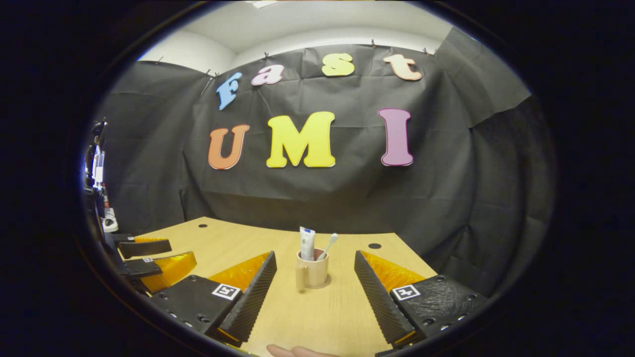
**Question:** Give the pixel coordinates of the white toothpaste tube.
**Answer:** (307,244)

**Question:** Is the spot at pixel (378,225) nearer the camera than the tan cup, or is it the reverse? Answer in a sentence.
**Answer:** The nearer one is the tan cup.

